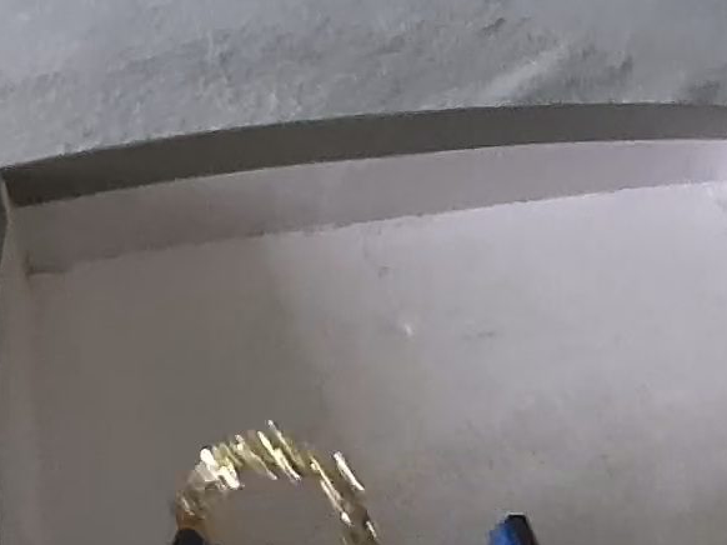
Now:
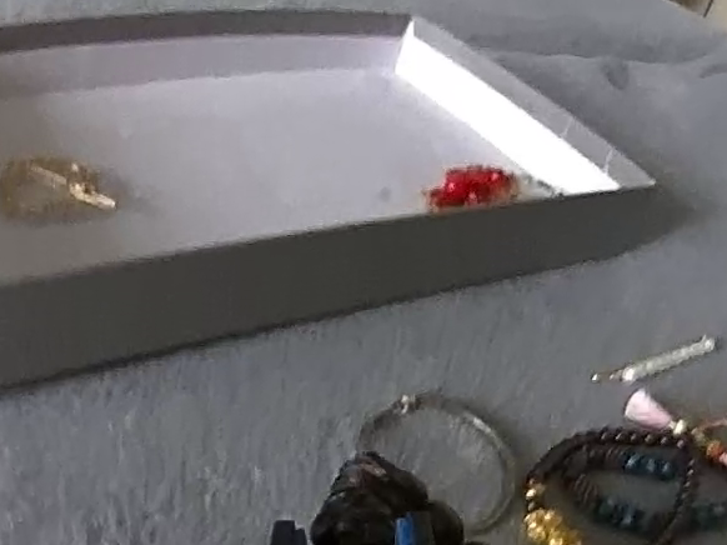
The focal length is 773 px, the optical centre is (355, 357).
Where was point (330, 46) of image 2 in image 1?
[671, 154]
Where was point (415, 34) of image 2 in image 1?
out of view
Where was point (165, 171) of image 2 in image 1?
[478, 424]
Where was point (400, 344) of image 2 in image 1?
out of view
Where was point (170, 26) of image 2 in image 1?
[465, 130]
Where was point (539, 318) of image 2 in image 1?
out of view
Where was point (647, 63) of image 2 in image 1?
out of view
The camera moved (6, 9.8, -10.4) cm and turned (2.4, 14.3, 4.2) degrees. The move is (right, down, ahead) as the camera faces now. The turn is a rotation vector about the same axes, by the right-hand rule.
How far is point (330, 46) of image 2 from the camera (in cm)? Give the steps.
Match in image 1: (671, 154)
Lens distortion: too large to triangulate
Depth ≈ 39.6 cm
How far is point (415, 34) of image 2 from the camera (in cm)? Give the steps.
Match in image 1: out of view, so can't triangulate
Depth ≈ 41.1 cm
